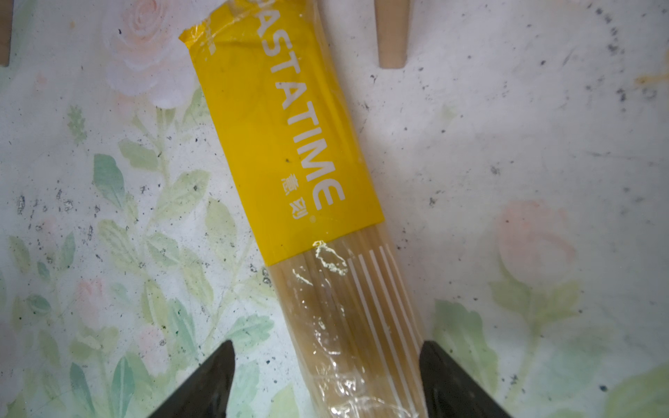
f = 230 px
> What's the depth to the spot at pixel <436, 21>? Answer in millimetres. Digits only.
133
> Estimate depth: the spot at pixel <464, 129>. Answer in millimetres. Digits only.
130
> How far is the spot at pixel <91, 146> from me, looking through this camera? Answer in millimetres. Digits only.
207
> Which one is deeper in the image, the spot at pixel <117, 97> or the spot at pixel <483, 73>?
spot at pixel <117, 97>
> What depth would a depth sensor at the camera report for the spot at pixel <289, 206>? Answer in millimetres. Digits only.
123
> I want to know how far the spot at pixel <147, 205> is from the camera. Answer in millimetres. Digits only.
191
